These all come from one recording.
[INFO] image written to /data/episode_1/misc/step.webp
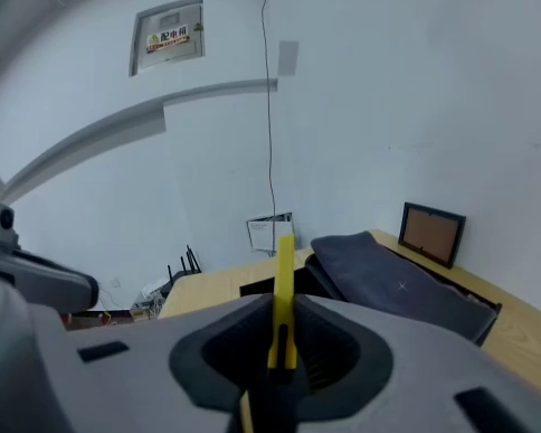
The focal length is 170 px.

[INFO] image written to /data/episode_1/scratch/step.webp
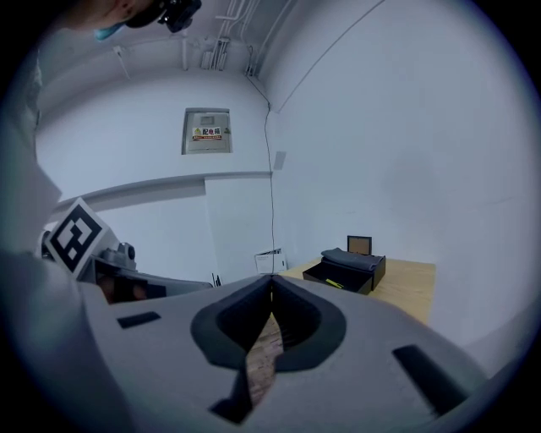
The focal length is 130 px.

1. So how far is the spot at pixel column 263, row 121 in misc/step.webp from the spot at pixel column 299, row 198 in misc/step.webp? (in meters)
I get 0.491 meters.
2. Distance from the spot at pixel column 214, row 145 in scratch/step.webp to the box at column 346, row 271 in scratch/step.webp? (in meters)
Looks like 1.363 meters.
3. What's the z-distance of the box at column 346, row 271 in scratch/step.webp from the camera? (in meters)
The depth is 0.431 meters.
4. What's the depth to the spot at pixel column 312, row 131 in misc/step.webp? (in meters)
Estimated at 0.746 meters.
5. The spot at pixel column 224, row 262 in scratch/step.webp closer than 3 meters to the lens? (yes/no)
yes
